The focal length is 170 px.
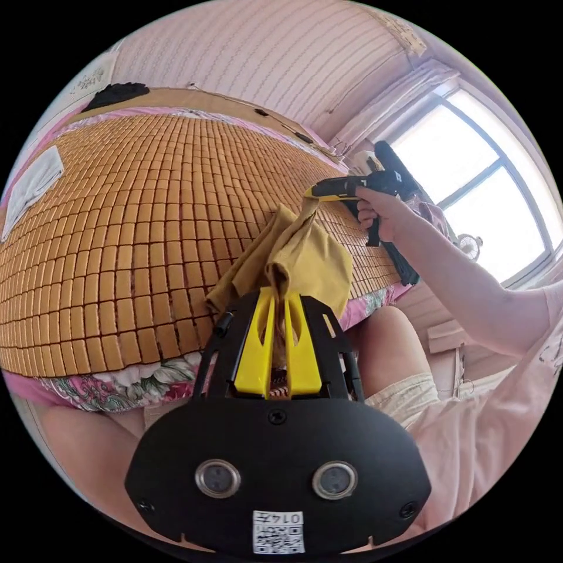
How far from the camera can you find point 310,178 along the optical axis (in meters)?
0.56

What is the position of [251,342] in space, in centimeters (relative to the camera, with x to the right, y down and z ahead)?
(-1.6, 2.7, 7.9)

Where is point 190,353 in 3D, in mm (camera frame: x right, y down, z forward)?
(-108, 77, 165)

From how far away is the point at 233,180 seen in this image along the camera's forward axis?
32.3 cm

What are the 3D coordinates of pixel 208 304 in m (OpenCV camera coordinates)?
(-0.095, 0.021, 0.197)

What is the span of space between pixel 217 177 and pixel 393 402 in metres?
0.57

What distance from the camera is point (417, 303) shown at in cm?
127.2

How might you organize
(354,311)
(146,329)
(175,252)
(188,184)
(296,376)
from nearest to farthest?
(296,376) → (146,329) → (175,252) → (188,184) → (354,311)

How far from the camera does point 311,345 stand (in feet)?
0.26

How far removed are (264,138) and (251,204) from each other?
0.54m

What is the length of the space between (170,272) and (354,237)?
0.53 m

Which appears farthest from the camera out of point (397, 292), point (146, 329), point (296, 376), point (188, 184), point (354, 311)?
point (397, 292)

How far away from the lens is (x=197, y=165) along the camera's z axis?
0.929 ft

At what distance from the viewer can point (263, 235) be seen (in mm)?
273

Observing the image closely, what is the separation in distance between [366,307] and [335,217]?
11.90 inches

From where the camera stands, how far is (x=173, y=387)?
146 mm

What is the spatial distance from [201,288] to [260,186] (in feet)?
1.02

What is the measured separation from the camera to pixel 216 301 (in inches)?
7.81

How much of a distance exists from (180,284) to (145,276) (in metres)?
0.05

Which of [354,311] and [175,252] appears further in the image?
[354,311]

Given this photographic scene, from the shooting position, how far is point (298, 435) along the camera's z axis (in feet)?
0.13

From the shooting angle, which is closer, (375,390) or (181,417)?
(181,417)

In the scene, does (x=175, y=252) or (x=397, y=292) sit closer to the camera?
(x=175, y=252)
